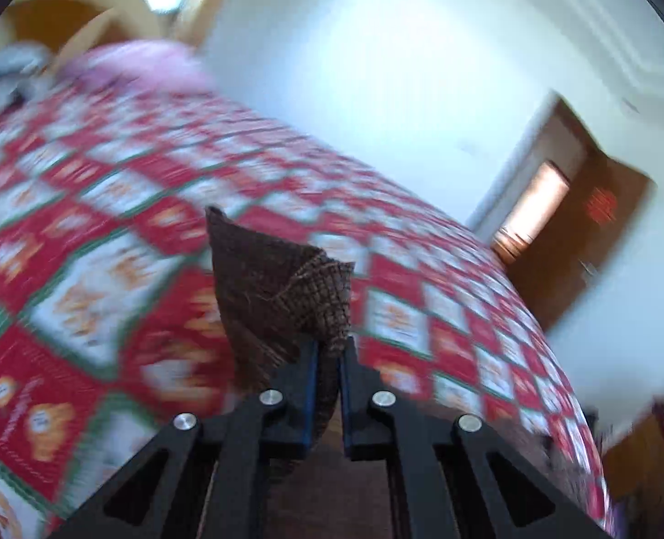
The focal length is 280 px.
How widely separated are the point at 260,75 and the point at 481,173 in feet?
6.299

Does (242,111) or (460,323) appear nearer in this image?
(460,323)

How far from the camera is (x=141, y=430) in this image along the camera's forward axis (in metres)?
0.113

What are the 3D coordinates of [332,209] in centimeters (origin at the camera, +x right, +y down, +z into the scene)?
(0.1, -11.5, 52.8)

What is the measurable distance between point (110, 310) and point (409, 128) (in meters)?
2.176

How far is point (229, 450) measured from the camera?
0.051 metres

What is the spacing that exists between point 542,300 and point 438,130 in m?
1.709

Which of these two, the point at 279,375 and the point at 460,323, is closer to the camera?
the point at 279,375

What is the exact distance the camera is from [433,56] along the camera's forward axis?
1557 mm

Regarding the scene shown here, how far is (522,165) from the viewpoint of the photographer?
10.749 feet

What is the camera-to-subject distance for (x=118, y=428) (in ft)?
0.344

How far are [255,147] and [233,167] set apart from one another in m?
0.196

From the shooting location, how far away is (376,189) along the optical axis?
88.5cm

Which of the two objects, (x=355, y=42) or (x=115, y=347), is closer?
(x=115, y=347)

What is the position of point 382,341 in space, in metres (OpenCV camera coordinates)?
(0.053, 0.076, 0.286)

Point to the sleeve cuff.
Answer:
[285,290]

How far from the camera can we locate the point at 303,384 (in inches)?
3.13

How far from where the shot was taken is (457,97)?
170.5cm
